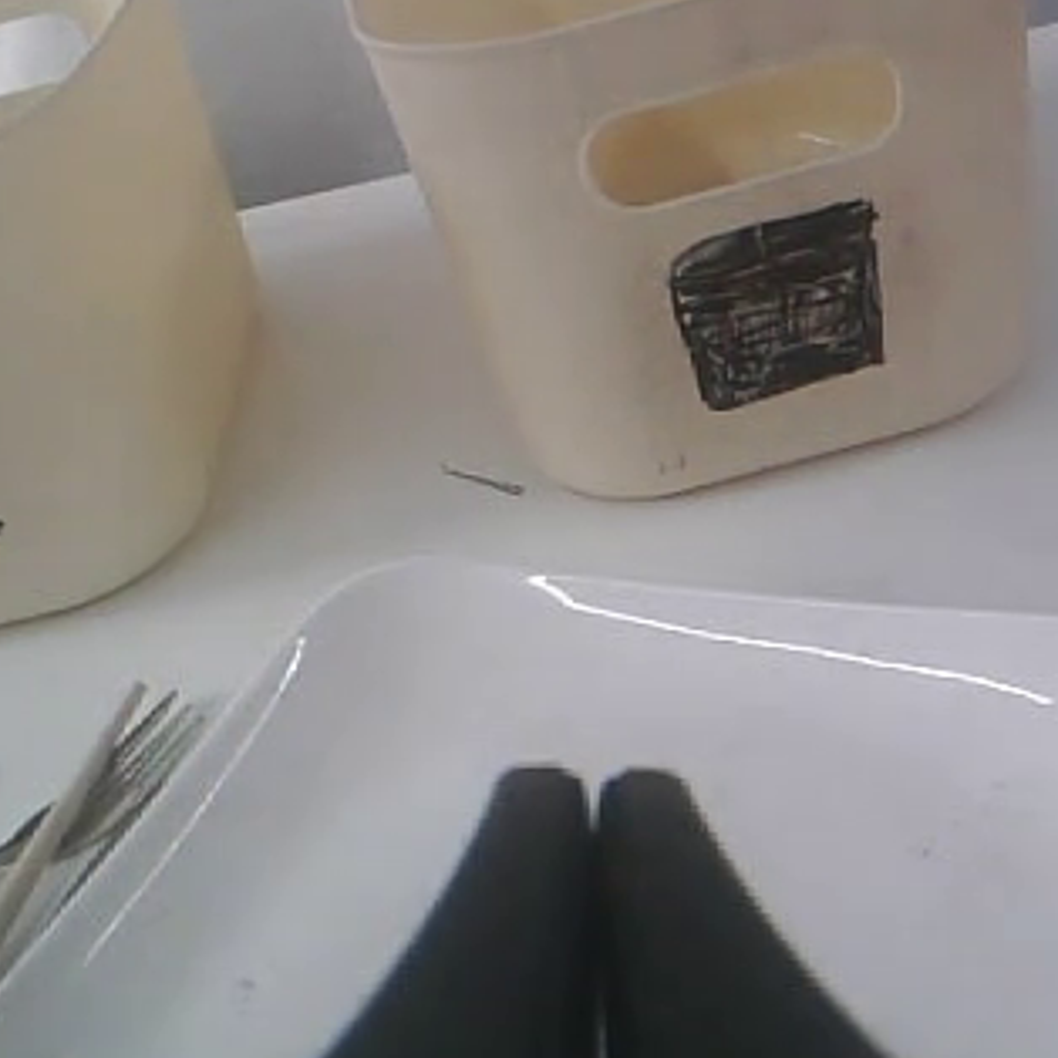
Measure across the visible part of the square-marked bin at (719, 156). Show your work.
Real size ≈ 13.7 cm
Opposite edges: (430, 201), (1026, 43)
Size in the image = sqrt((1026 - 430)^2 + (201 - 43)^2) = 617 px
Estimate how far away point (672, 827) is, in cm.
10.4
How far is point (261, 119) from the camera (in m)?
0.750
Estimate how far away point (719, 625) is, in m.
0.361
